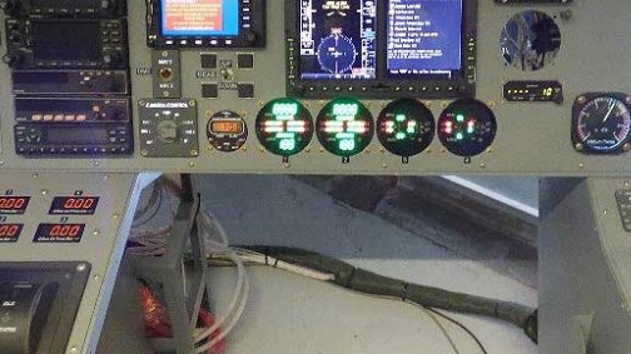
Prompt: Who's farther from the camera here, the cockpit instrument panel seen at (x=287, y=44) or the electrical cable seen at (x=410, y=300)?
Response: electrical cable

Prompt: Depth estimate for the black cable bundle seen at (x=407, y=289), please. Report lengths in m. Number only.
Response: 1.59

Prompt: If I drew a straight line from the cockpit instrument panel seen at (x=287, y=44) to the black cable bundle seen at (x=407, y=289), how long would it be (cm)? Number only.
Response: 57

